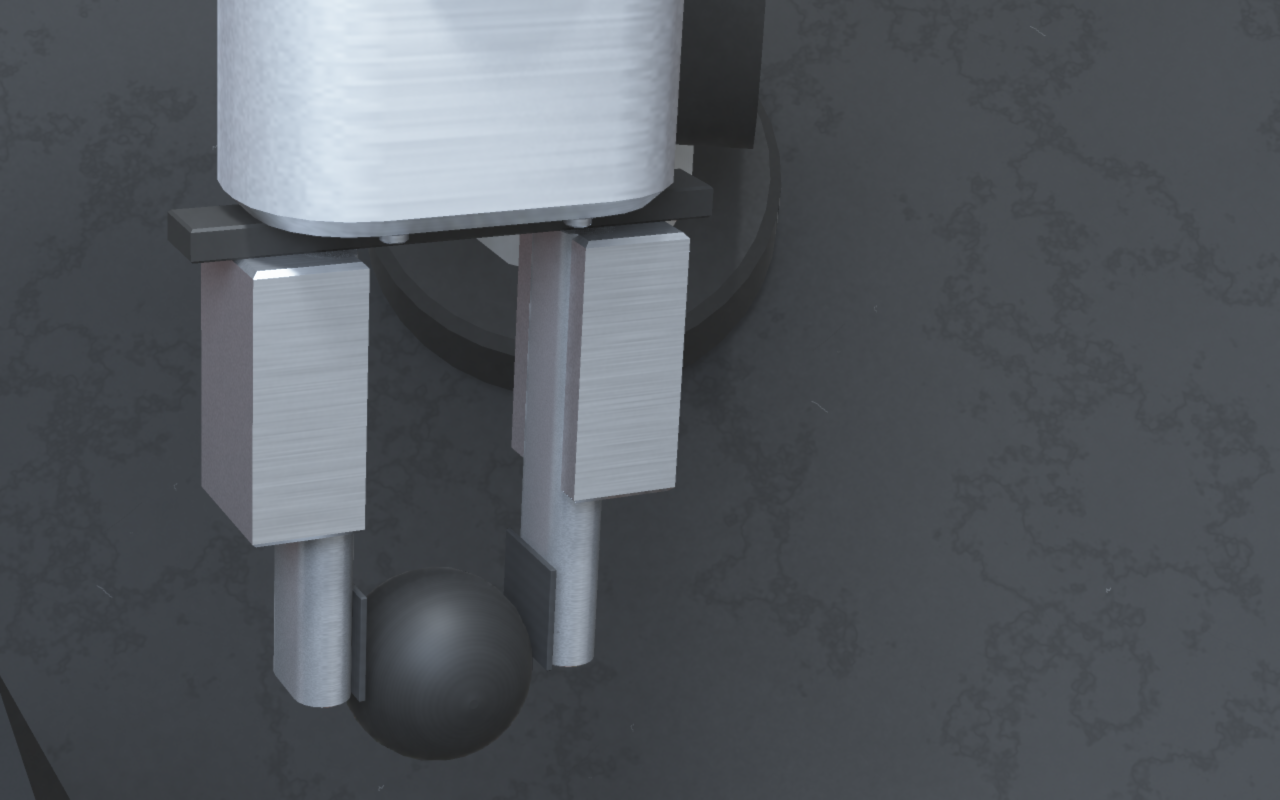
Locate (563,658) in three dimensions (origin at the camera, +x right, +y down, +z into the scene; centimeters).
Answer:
(-1.4, 4.8, 51.2)

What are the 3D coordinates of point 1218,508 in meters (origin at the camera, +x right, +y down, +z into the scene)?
(0.194, 0.036, 0.919)

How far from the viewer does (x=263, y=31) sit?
44.3cm

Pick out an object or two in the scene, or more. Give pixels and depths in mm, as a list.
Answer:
- ball (442, 664): 493 mm

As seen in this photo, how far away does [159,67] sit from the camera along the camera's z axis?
99.1 centimetres

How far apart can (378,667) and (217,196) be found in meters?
0.497

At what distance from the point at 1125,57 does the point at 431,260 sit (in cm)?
27.0

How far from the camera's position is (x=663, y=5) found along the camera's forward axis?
1.521 ft

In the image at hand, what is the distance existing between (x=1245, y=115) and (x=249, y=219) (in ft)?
1.975

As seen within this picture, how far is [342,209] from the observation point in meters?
0.449

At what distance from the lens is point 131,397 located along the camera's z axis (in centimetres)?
93.2

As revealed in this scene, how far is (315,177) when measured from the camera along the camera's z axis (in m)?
0.447

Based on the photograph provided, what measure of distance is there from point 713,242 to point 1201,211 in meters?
0.181

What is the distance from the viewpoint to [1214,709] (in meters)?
0.888

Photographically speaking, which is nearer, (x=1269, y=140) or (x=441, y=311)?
(x=441, y=311)

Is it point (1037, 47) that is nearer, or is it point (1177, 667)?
point (1177, 667)

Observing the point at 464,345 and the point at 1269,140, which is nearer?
the point at 464,345

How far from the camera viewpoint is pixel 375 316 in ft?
3.107
